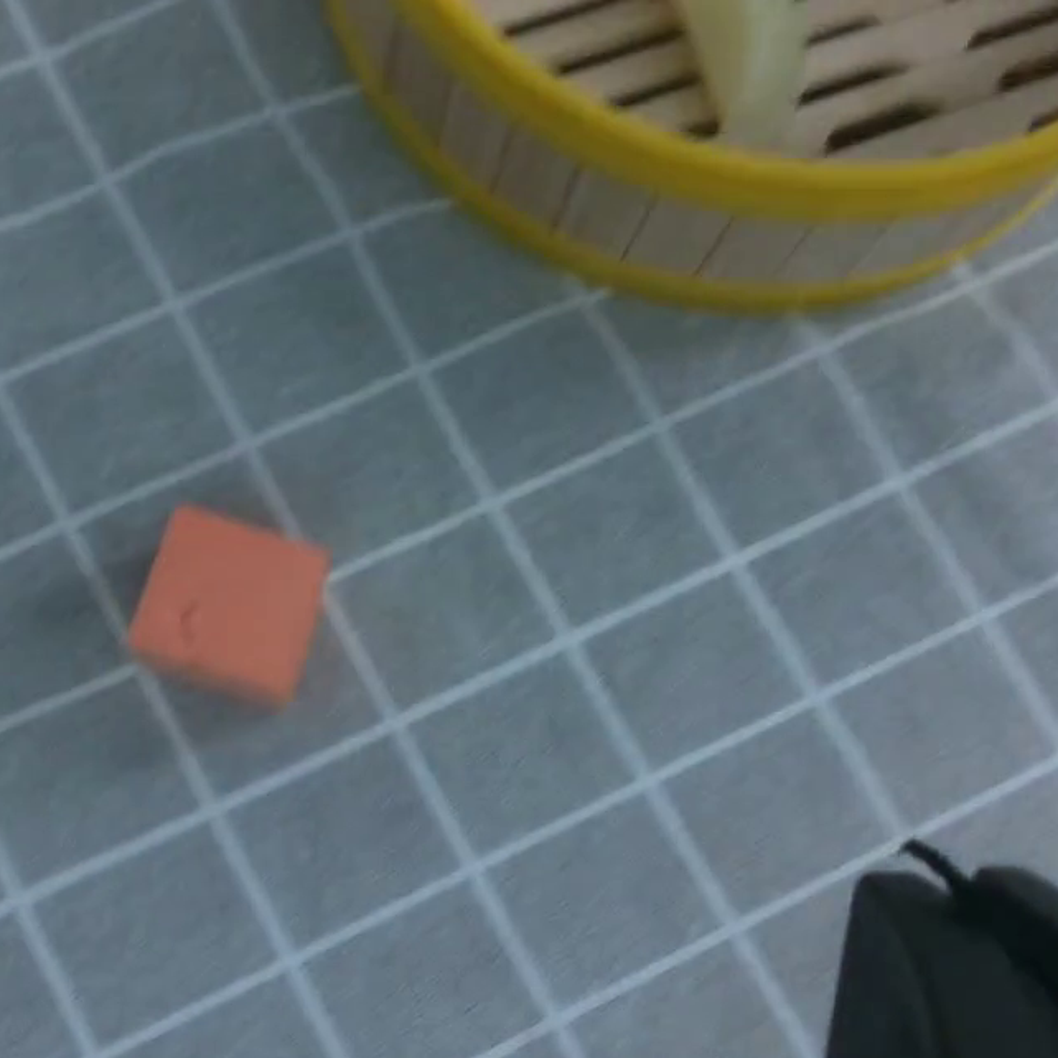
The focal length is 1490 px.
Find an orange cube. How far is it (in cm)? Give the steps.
Position in the image: (229, 603)
Edge pixels: (146, 579), (315, 634)
Span in pixels = sqrt((315 - 146)**2 + (634 - 579)**2) = 178 px
Physical span ~ 3.9 cm
Distance = focal length * physical span / span in pixels = 1490 * 3.9 / 178 = 32.6 cm
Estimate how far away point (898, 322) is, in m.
0.398
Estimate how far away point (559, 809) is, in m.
0.359
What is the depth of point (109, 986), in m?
0.341
